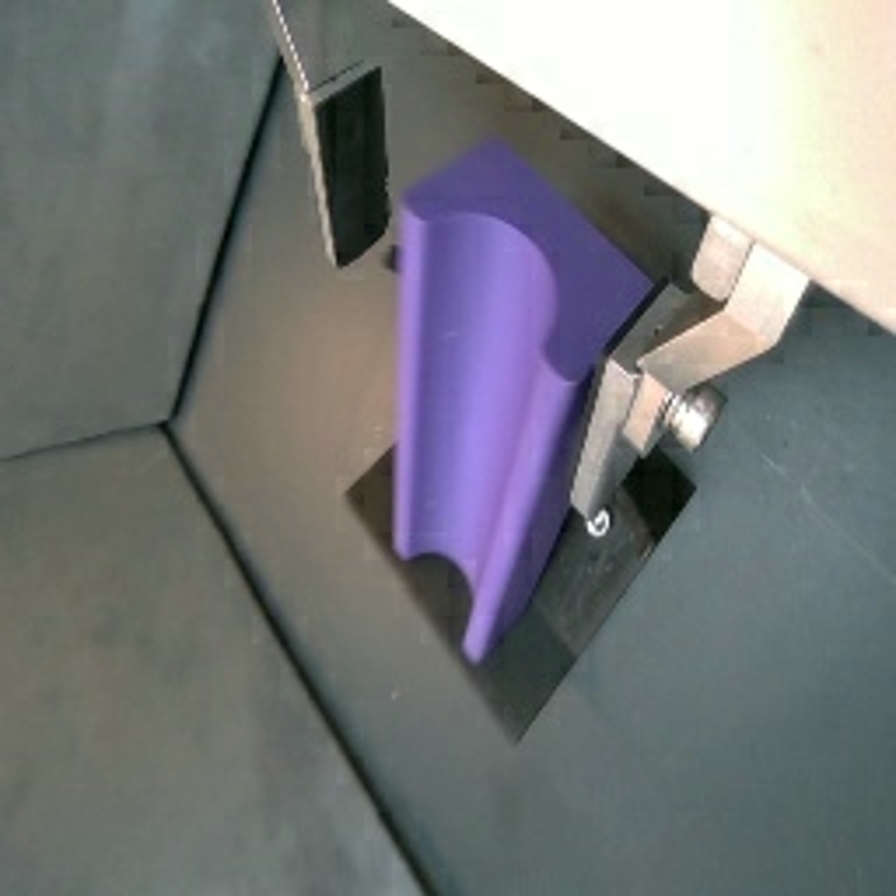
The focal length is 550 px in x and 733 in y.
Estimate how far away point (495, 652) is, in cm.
24.7
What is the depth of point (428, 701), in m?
0.30
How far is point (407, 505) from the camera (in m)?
0.23
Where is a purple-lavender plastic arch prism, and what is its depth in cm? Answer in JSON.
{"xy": [512, 299], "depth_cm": 14.6}
